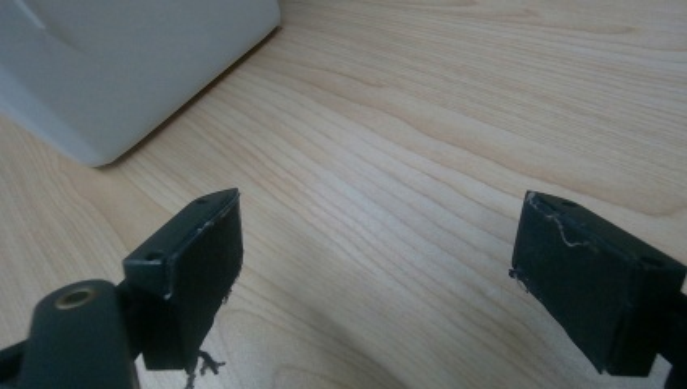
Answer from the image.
Which sits closer to the camera, point 302,219 or point 622,57, in this frame?
Answer: Point 302,219
How far would I have to move to get from point 31,62 to point 130,219 in a straight line? A rough figure will do.
Answer: Roughly 7 cm
With point 328,341 as zero, what's the depth of point 67,205? A rough figure will do.
Answer: Roughly 6 cm
